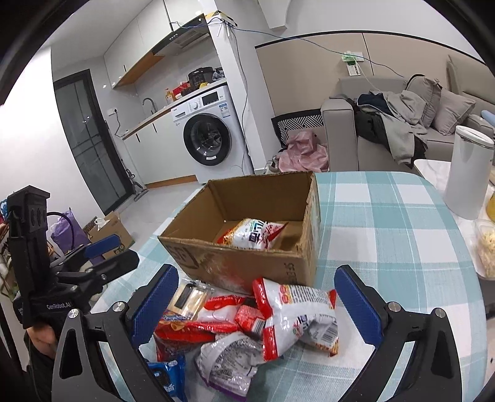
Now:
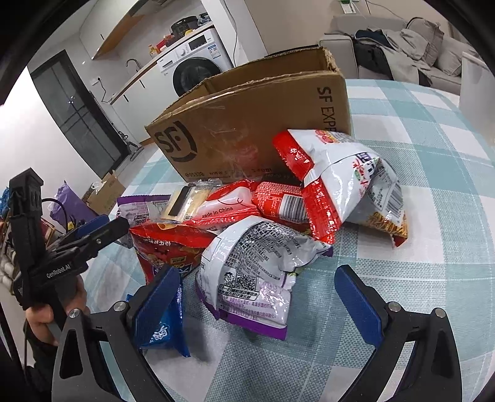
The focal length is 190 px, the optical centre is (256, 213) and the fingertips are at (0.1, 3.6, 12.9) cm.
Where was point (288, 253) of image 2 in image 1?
[254, 356]
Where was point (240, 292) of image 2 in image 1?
[222, 376]
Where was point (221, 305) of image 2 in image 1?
[211, 380]
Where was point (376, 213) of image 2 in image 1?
[312, 342]
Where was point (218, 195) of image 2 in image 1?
[213, 306]
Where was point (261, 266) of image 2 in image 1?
[236, 361]
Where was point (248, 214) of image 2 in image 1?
[232, 330]
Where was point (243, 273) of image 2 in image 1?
[225, 366]
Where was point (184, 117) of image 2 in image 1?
[190, 248]
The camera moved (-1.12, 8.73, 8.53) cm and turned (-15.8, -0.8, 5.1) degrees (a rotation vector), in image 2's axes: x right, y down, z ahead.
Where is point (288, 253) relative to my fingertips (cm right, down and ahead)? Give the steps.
Match in image 1: (254, 356)
Lens distortion: too large to triangulate
Estimated depth: about 13.8 cm
Right of the camera = (x - centre x) * depth / focal length = (288 - 256) * 13.8 / 190 = 2.3 cm
Down from the camera = (y - centre y) * depth / focal length = (253 - 213) * 13.8 / 190 = 2.9 cm
Offset = (right, down, depth) - fingertips = (2.3, 2.9, 13.8) - (0.1, 3.6, 12.9) = (2.2, -0.7, 0.9) cm
Between the fingers? maybe
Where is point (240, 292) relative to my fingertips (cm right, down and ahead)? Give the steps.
Match in image 1: (222, 376)
Lens distortion: too large to triangulate
Estimated depth: about 11.3 cm
Right of the camera: about -1.0 cm
Down from the camera: about 5.0 cm
Offset = (right, down, depth) - fingertips = (-1.0, 5.0, 11.3) - (0.1, 3.6, 12.9) = (-1.1, 1.4, -1.6) cm
Between the fingers? yes
